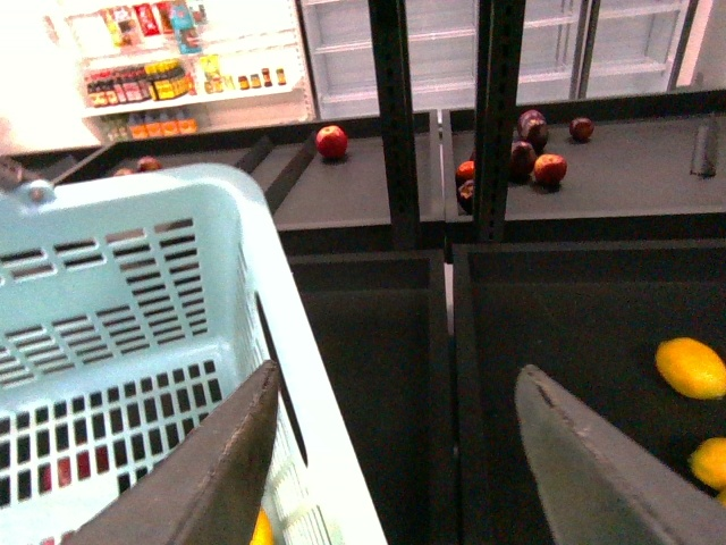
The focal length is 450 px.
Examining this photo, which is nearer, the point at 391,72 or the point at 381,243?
the point at 391,72

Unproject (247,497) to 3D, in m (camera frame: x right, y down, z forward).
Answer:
(-0.021, 0.039, 0.080)

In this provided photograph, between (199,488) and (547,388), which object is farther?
(547,388)

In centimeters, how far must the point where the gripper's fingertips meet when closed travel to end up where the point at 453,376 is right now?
56.6

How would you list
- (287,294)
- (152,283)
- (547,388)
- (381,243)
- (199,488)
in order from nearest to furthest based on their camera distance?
1. (199,488)
2. (547,388)
3. (287,294)
4. (152,283)
5. (381,243)

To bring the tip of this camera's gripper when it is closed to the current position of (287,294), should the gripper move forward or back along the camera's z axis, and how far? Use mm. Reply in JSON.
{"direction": "forward", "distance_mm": 151}

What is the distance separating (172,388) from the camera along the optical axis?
39.0cm

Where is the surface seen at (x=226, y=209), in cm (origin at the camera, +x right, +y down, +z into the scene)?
(-9.2, -4.6, 30.4)

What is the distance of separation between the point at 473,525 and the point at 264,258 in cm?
34.0

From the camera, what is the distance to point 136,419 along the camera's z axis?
38.0cm

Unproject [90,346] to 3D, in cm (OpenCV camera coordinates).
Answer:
(-21.9, 5.5, 35.9)

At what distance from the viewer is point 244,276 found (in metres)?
0.31

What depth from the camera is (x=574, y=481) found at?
0.255 ft

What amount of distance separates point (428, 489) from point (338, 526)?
348 mm

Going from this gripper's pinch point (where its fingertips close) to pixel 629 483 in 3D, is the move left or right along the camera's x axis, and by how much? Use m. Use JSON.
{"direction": "right", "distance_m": 0.031}

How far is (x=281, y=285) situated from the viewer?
0.835 ft

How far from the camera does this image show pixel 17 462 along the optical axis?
356mm

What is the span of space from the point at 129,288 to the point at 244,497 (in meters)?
0.30

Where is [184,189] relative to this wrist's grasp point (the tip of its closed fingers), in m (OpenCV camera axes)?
(-0.125, -0.080, 0.193)

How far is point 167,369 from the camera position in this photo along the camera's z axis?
0.40 m

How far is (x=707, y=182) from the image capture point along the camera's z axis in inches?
39.25

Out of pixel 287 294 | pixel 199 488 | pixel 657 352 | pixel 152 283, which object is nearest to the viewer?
pixel 199 488

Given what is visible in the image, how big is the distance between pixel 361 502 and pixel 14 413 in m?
0.34

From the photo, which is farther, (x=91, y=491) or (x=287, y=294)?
(x=91, y=491)

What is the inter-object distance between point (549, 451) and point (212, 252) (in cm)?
29.4

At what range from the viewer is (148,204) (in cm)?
29.2

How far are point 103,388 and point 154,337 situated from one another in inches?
2.52
